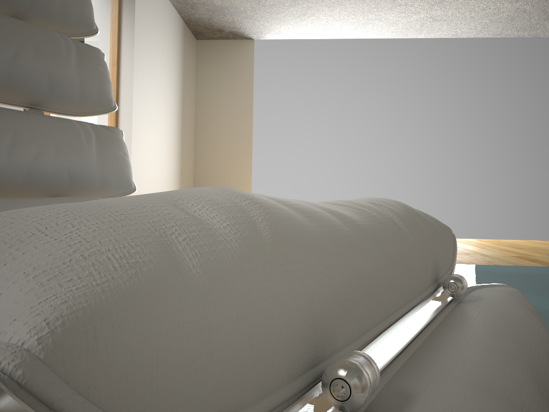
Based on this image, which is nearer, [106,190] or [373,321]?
[373,321]

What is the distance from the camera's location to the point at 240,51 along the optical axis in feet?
19.7

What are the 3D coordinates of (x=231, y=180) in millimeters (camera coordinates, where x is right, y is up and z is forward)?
(-536, 141, 5974)

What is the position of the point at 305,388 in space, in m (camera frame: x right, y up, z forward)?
(0.01, -0.08, 0.20)

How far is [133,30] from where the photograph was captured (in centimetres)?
394

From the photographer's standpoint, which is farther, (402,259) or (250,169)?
(250,169)

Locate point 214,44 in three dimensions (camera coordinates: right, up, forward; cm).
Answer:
(-76, 186, 603)

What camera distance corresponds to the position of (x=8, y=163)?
622 millimetres

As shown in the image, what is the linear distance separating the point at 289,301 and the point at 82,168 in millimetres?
605

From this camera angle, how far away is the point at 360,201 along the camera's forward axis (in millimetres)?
407

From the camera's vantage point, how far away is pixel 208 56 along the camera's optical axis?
604 cm

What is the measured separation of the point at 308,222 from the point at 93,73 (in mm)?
679

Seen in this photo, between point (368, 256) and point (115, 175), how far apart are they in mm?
585

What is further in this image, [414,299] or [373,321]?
[414,299]

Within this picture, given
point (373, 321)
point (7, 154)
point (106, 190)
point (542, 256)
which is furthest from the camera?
point (542, 256)

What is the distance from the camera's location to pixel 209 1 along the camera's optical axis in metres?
4.89

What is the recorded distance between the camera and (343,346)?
0.24m

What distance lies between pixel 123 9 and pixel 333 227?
4.19 metres

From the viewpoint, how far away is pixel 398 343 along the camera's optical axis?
4.41 feet

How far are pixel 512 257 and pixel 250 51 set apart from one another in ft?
12.8

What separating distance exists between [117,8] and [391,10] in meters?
2.80

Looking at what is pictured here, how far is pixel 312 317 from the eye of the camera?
0.21 metres

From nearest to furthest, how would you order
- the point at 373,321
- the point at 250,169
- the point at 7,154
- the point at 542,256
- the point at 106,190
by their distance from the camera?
the point at 373,321
the point at 7,154
the point at 106,190
the point at 542,256
the point at 250,169
